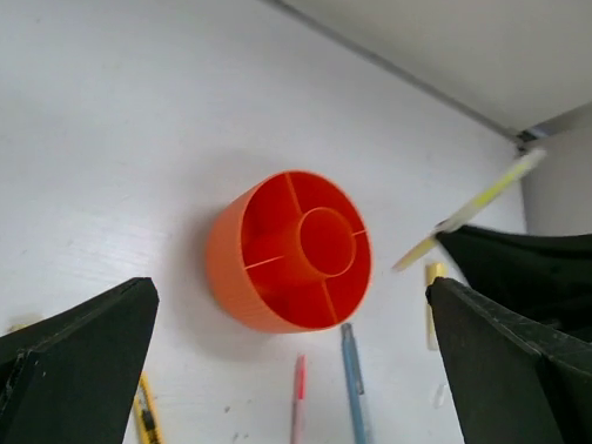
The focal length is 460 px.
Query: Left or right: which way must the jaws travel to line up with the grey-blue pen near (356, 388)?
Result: right
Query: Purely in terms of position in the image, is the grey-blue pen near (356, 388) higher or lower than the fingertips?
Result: lower
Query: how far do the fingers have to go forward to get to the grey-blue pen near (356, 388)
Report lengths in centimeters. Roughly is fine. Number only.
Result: 11
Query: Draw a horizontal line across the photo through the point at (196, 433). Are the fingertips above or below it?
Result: above
